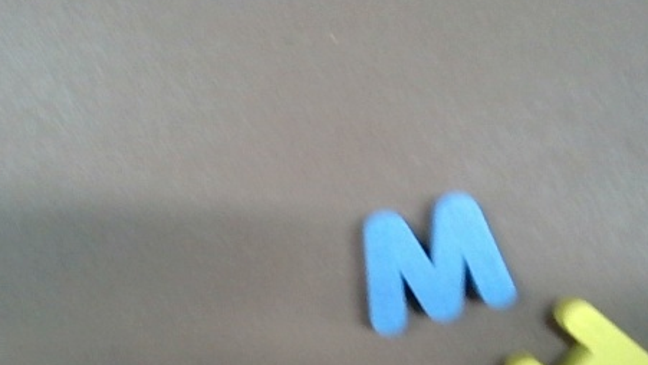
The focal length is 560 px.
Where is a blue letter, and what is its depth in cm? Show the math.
Location: (433, 268)
Edges: (366, 278), (497, 245)
Size in pixels = sqrt((497 - 366)^2 + (278 - 245)^2) = 135 px
Real size ≈ 3.5 cm
Distance from the camera = focal length * real size / size in pixels = 560 * 3.5 / 135 = 14.5 cm
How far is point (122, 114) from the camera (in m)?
0.154
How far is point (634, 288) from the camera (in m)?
0.149
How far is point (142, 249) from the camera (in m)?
0.156
